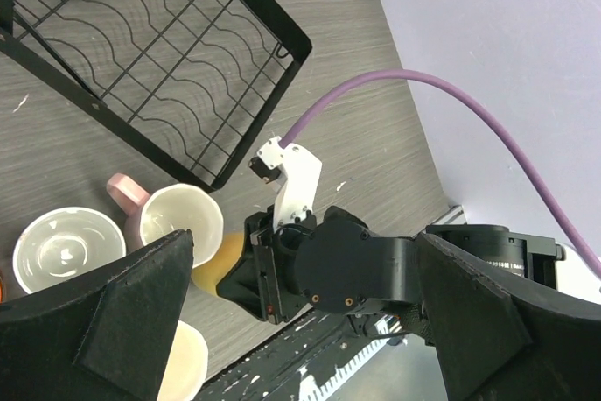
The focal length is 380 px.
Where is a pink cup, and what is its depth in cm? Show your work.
Position in the image: (179, 207)
Opposite edges: (119, 207), (222, 234)
Apparent span = sqrt((222 - 119)^2 + (234 - 207)^2) = 106 px
Actual span ≈ 11.1 cm
Depth = focal length * actual span / apparent span = 380 * 11.1 / 106 = 39.8 cm
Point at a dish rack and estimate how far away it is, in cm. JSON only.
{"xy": [174, 55], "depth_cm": 48.1}
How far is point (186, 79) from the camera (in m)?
0.486
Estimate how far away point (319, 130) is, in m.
0.640
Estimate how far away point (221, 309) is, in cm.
49.4
